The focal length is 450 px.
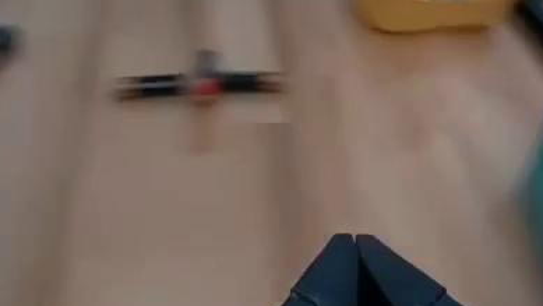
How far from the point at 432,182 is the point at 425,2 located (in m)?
0.171

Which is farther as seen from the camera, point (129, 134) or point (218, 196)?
point (129, 134)

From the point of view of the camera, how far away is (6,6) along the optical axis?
1.318 feet

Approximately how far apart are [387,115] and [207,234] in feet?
0.528

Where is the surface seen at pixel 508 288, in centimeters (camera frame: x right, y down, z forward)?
(13.4, 7.6, 24.2)

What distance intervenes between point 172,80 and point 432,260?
0.697 feet

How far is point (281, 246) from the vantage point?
256 mm

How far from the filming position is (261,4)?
0.426 m

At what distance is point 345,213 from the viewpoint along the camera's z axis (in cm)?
27.3

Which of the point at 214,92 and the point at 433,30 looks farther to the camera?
the point at 433,30

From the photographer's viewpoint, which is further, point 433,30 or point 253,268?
point 433,30

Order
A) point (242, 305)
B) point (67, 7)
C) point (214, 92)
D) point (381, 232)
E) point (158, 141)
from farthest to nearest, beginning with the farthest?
point (67, 7) > point (214, 92) > point (158, 141) > point (381, 232) > point (242, 305)

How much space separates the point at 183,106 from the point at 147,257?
0.121 metres

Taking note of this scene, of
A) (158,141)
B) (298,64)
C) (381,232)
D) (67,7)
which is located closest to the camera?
(381,232)

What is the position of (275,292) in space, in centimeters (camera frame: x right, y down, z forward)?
(0.2, 7.4, 23.7)

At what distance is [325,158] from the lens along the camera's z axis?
303mm

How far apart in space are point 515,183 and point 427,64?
0.431ft

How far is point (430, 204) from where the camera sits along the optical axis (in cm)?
28.0

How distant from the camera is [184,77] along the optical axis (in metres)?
0.351

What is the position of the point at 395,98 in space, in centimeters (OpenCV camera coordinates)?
(9.7, -4.2, 34.7)

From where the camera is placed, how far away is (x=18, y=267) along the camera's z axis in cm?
24.3

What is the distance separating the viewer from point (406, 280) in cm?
7.6

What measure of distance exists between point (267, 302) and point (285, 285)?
1.4cm
